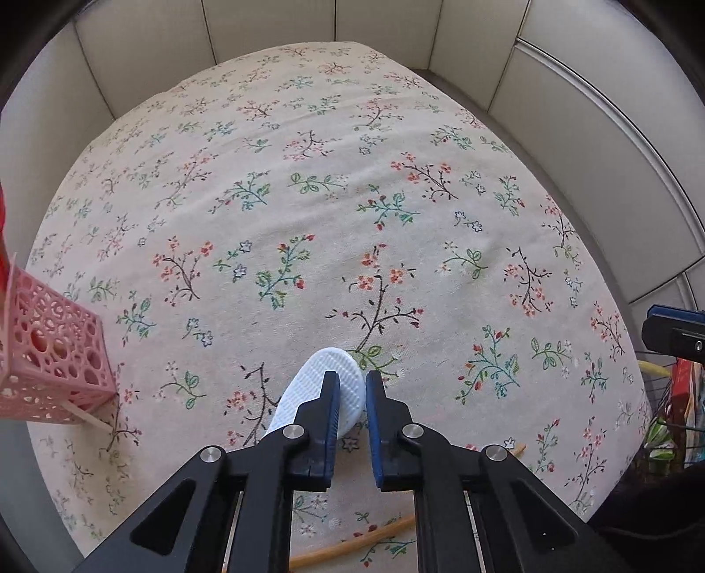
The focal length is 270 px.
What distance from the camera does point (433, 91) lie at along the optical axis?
0.265 m

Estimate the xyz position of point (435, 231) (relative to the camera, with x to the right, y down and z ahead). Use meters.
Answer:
(0.058, -0.056, 0.183)

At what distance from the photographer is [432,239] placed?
0.180 m

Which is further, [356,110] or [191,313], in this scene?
[356,110]

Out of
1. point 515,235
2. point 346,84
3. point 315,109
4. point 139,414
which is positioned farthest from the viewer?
point 346,84

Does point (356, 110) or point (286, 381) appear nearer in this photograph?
point (286, 381)

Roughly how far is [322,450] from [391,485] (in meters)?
0.023

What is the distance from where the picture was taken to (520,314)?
0.166 meters

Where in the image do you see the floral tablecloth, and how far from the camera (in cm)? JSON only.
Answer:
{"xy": [308, 198], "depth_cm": 18.7}

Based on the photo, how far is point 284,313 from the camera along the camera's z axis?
0.518 feet

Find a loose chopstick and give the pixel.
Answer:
(352, 547)

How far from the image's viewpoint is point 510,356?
6.11 inches

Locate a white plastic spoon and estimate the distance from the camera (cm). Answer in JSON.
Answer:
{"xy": [310, 381], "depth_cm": 12.5}

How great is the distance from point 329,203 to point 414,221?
6.3 cm

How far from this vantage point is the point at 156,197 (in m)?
0.190

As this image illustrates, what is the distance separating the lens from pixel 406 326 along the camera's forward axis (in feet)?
0.523

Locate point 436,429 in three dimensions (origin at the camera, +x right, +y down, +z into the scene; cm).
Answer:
(4.7, 6.9, 14.0)

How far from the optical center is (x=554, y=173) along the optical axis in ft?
1.822

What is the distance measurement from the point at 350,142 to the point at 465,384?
0.218m

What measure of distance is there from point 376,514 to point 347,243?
0.169m
